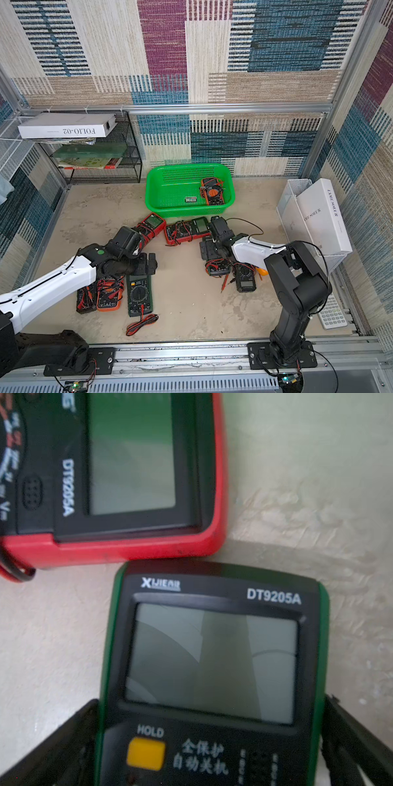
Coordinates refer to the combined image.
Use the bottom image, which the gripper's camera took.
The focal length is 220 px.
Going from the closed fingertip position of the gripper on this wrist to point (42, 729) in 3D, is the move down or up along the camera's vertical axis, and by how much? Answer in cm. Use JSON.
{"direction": "down", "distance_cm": 1.8}

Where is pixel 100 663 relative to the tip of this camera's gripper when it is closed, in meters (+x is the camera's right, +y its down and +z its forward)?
(-0.056, -0.014, 0.023)

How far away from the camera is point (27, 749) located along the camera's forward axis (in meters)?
0.121

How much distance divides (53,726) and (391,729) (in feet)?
0.547

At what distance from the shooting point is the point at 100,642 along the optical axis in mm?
119

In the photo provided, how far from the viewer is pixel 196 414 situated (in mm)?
85

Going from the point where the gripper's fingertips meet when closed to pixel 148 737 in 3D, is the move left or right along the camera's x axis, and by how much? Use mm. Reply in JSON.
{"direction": "left", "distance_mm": 24}

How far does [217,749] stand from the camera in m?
0.076

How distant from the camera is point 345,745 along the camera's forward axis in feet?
0.243

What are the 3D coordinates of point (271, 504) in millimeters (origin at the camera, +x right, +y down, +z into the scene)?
(39, -41, 111)

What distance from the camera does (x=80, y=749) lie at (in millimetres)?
83

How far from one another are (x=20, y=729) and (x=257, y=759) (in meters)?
0.123

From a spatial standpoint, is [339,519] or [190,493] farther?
[339,519]

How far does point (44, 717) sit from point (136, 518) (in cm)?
11.0

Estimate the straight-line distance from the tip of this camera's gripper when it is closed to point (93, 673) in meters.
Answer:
0.065

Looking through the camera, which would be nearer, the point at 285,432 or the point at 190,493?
the point at 190,493

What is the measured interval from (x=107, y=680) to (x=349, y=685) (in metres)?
0.109

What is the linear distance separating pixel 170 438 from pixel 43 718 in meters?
0.140

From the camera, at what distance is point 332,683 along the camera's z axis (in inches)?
4.04

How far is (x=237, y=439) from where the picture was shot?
11.5 centimetres

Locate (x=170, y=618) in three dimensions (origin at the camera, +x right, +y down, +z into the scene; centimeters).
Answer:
(-0.9, 1.0, 8.4)

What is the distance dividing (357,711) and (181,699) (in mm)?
86

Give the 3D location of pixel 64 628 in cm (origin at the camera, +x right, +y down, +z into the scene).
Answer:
(-7.0, 1.9, 12.2)

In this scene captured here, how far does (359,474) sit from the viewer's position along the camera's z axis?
4.18 inches
